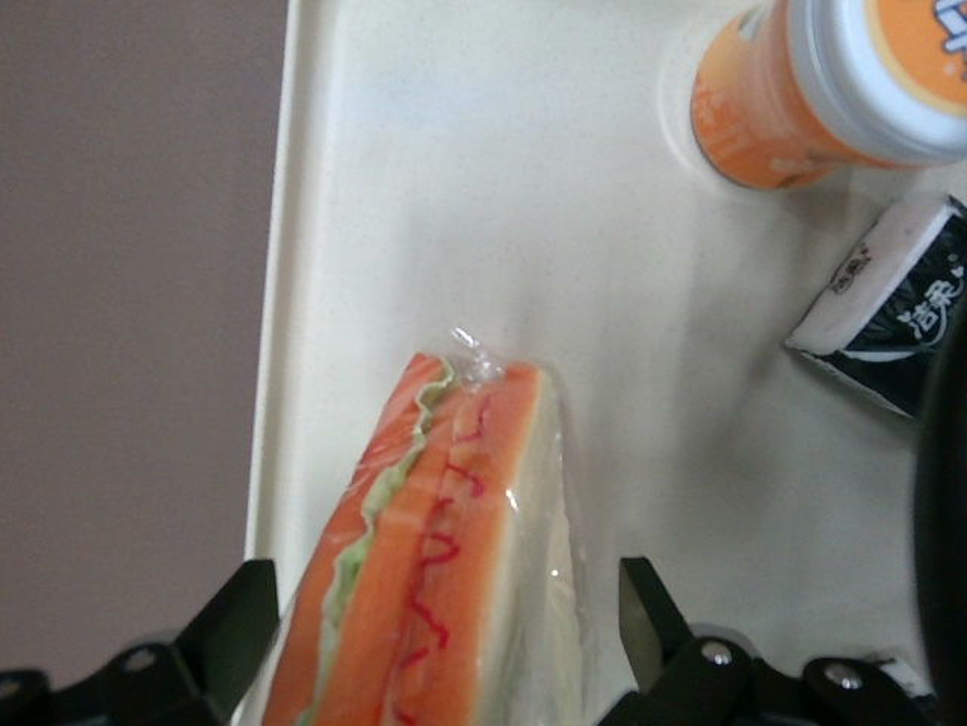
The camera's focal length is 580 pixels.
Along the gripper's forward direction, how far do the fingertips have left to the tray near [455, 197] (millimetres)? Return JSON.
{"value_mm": 38}

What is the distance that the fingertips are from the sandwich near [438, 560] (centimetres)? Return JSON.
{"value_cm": 3.5}

